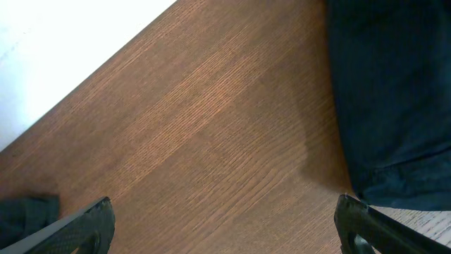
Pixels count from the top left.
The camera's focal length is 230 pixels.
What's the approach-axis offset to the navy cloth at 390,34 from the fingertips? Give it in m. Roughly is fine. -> 0.19 m.
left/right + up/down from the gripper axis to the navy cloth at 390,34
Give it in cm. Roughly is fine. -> 17 cm right; 6 cm up.
